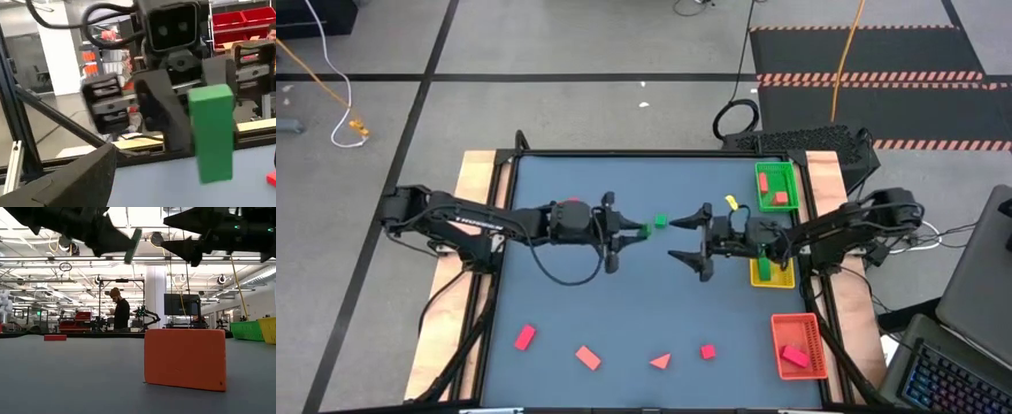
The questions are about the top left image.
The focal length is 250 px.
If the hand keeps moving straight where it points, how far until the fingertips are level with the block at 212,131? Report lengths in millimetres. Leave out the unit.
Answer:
45
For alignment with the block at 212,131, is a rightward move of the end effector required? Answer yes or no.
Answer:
yes
